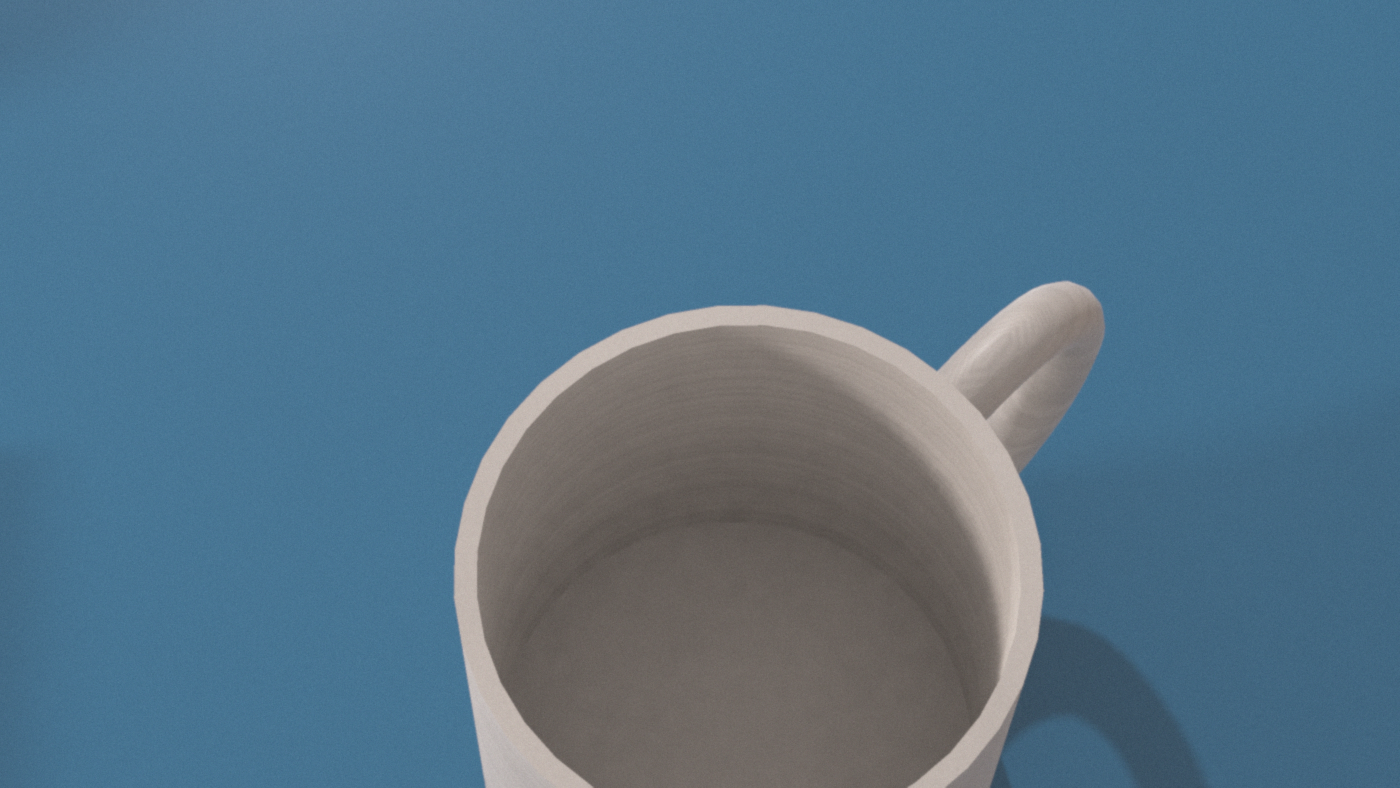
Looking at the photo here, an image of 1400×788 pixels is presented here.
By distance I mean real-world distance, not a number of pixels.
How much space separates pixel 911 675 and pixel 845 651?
1.1 centimetres

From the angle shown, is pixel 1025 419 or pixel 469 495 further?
pixel 1025 419

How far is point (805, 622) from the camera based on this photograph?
0.50 metres

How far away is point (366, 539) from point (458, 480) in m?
0.02

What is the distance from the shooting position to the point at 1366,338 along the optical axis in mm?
522

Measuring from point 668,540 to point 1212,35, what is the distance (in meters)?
0.13

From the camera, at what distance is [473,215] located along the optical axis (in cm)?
52.9

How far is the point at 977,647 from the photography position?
47.0 centimetres

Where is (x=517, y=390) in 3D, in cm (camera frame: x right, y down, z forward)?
(-3.0, -0.1, 51.6)

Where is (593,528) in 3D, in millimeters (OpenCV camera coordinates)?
(-16, 21, 485)

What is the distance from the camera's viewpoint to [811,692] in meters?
0.49

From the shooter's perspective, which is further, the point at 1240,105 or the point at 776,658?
the point at 1240,105

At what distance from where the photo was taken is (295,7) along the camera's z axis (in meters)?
0.55

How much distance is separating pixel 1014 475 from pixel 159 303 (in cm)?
16.4

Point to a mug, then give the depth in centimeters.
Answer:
[765,553], 50.1 centimeters

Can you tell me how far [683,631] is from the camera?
1.624ft

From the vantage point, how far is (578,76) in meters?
0.54
